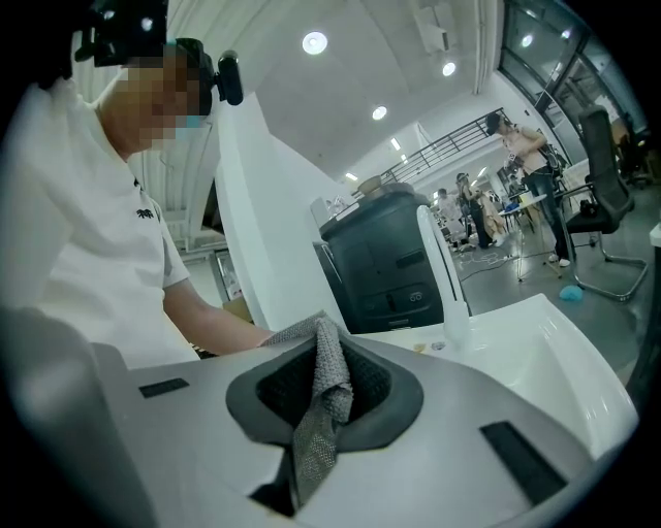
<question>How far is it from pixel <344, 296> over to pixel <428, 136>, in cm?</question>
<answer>587.2</answer>
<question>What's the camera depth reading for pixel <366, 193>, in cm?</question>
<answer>62.3</answer>
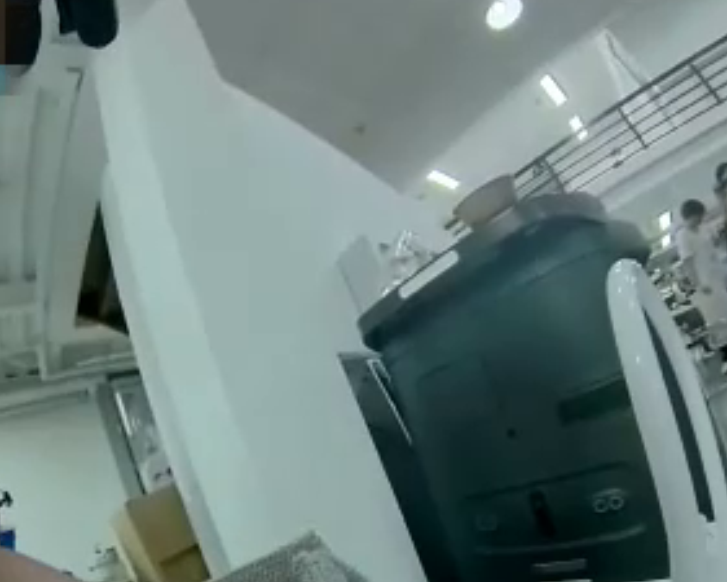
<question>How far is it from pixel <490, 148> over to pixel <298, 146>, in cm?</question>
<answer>327.8</answer>
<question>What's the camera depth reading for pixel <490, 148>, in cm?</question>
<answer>531.1</answer>
